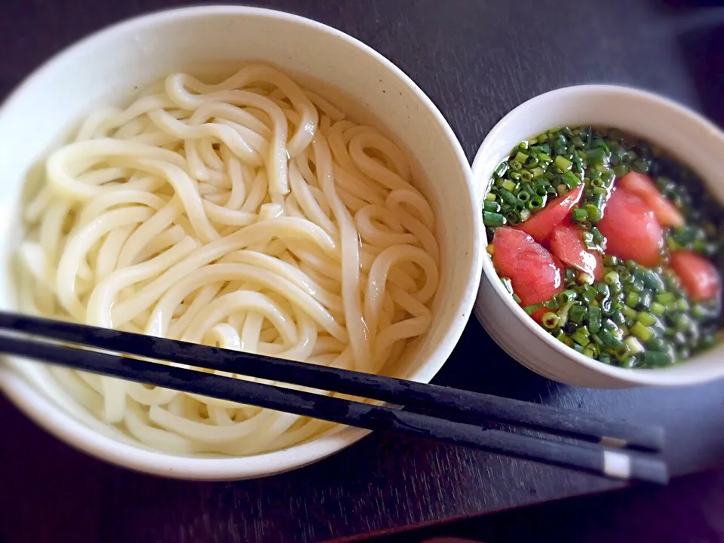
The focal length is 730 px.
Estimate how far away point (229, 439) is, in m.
0.232
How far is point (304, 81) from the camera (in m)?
0.281
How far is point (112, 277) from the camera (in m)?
0.244
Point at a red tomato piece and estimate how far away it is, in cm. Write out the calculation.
Pixel: (526, 266)
Endpoints: (495, 230), (553, 296)
Size in the image = √((553 − 495)² + (296 − 230)²) = 88 px
Actual size ≈ 3.1 cm
Distance from the camera = focal length × actual size / size in the image = 730 × 3.1 / 88 = 25.7 cm
